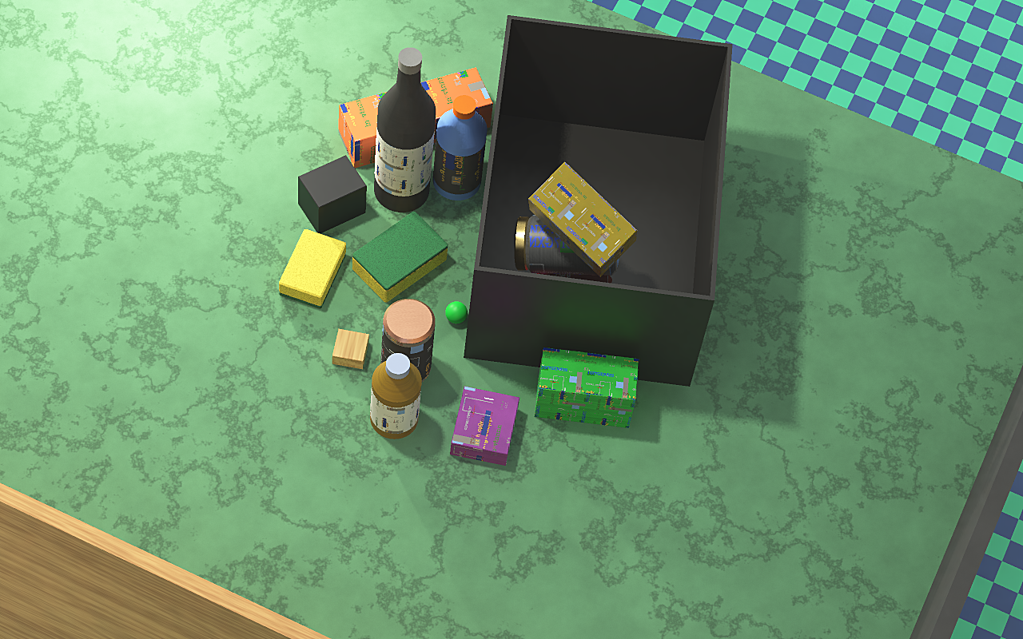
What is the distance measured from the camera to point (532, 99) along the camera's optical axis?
3346 mm

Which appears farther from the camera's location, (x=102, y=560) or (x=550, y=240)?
(x=550, y=240)

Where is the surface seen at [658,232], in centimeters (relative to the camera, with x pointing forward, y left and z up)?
(330.4, -20.1, 11.8)

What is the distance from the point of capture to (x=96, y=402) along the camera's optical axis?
10.205ft

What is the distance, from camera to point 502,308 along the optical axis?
10.067 ft

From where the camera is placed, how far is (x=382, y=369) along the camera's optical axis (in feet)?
9.95

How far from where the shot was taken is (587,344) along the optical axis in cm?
312.3

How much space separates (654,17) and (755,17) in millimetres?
179

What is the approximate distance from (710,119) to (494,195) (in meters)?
0.32

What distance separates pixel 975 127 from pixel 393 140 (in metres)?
1.41

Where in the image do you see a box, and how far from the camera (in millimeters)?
(583, 219), 3049 millimeters

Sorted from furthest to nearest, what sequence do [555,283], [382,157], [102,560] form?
[382,157] > [555,283] > [102,560]

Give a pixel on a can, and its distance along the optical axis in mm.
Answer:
(409,333), 3056 mm

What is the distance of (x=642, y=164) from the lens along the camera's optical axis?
3359mm

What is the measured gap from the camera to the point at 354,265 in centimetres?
322.5

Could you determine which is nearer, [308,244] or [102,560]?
[102,560]

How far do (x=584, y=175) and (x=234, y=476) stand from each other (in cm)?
66.0

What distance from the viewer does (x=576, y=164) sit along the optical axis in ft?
10.99

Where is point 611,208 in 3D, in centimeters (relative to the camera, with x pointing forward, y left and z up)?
(305.0, -12.6, 13.9)
